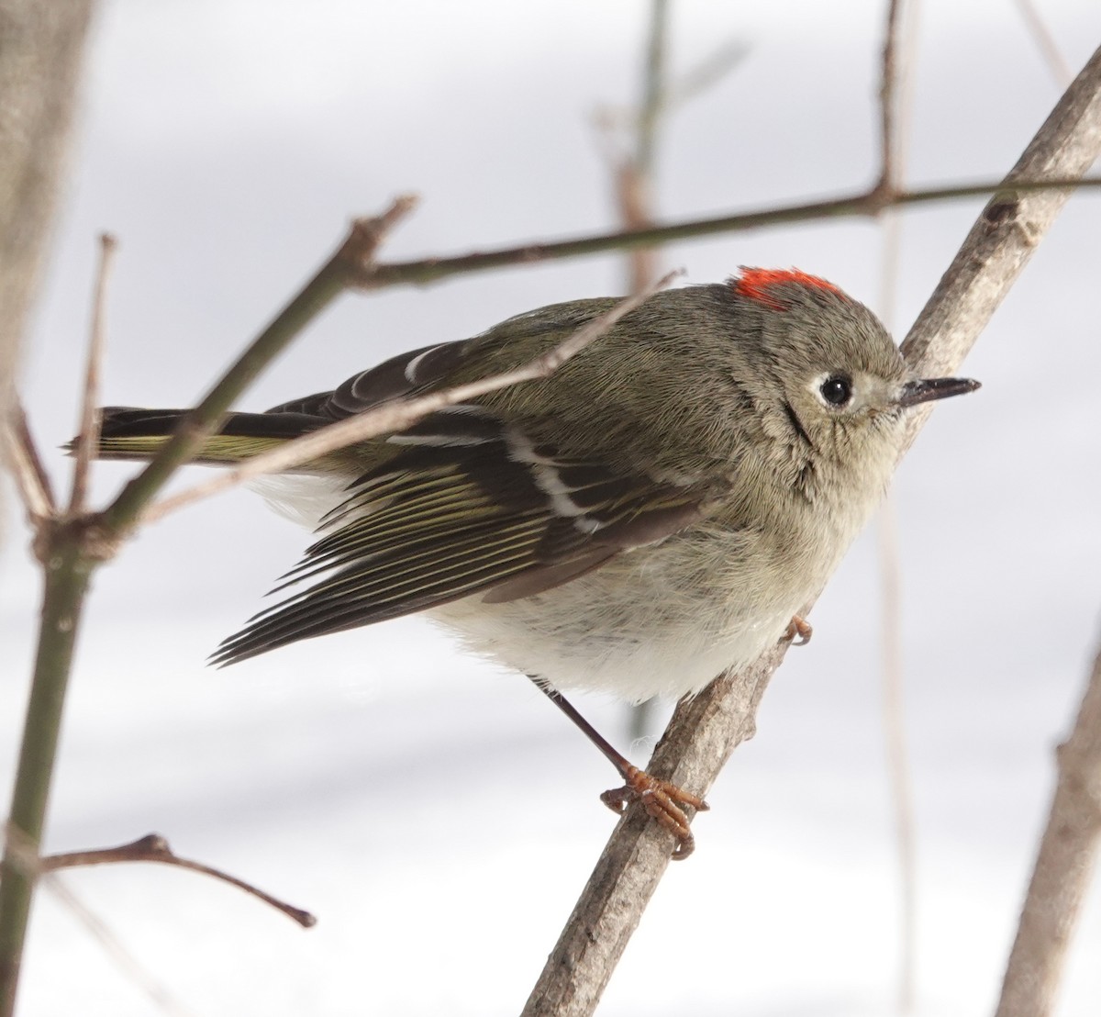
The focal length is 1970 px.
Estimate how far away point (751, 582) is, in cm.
20.4
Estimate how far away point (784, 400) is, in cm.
21.5
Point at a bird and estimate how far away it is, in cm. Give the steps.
Pixel: (593, 491)
Edge pixels: (97, 452), (975, 385)
Apparent span = sqrt((975 - 97)^2 + (452 - 385)^2) = 881 px
Real span: about 9.4 cm
Distance = focal length * real span / apparent span = 1970 * 9.4 / 881 = 21.0 cm
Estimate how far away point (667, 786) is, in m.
0.205
